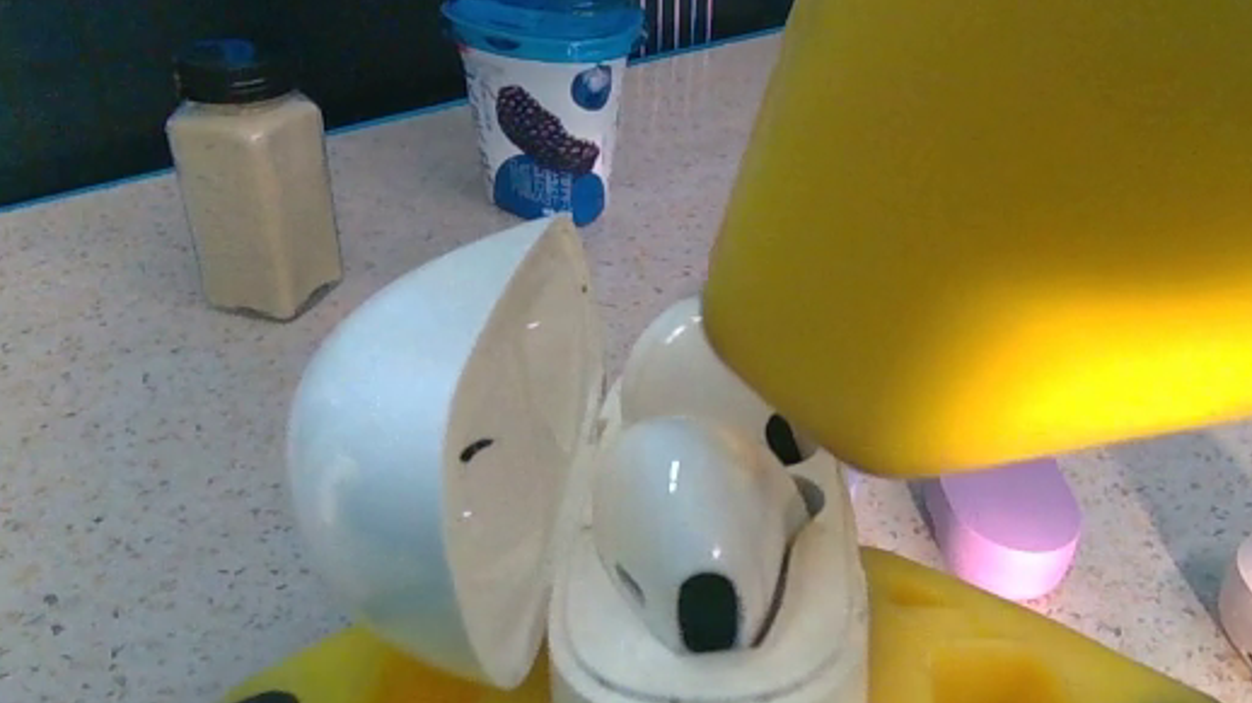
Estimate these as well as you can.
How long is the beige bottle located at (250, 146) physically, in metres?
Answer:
~0.109 metres
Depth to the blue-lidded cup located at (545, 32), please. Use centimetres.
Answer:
~41.4 centimetres
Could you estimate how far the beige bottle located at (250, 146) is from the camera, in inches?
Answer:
~13.4 inches
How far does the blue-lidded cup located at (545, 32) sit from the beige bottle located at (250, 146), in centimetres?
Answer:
~13.4 centimetres
